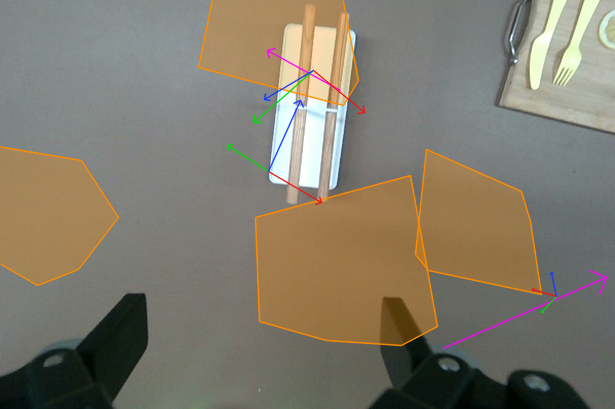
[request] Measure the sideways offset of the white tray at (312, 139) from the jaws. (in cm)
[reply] 4.1 centimetres to the right.
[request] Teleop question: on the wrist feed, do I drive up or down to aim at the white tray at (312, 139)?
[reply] Up.
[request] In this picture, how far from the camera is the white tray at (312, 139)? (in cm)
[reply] About 55.3 centimetres.
